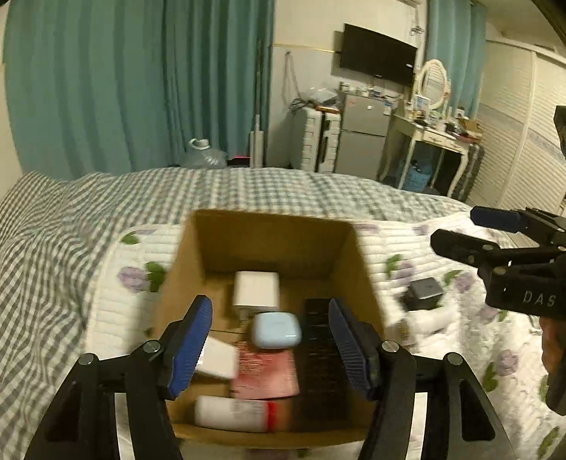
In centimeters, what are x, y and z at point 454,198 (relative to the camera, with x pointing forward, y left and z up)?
(201.1, -180.2, 34.6)

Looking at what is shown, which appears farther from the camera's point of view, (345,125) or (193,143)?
(345,125)

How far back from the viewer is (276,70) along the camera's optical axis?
1659 mm

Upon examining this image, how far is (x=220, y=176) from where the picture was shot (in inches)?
18.97

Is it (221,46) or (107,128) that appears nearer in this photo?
(107,128)

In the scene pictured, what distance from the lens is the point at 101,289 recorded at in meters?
0.23

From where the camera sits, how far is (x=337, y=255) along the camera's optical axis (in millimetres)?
294

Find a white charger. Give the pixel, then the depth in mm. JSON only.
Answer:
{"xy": [256, 290], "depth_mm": 274}

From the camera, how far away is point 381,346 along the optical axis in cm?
7.4

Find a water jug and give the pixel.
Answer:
[205, 155]

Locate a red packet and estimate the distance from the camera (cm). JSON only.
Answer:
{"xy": [265, 369], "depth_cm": 22.1}

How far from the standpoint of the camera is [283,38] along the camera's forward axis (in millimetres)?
1491

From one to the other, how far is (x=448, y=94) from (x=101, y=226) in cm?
267.6

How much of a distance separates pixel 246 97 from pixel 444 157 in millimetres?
2060

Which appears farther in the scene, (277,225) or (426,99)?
(426,99)

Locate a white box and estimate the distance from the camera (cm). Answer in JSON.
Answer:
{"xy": [219, 358], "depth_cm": 20.6}

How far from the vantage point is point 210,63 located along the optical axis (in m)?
1.57

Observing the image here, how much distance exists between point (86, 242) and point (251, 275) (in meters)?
0.26

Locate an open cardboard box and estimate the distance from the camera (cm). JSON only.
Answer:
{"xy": [190, 246], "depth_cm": 23.9}

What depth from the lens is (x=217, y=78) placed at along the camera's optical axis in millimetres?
1676

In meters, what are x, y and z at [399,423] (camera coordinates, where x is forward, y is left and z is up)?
(0.040, -0.031, -0.048)

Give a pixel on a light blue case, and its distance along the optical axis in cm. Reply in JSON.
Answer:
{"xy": [277, 329], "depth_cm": 24.2}

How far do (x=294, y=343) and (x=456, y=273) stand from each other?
347 mm
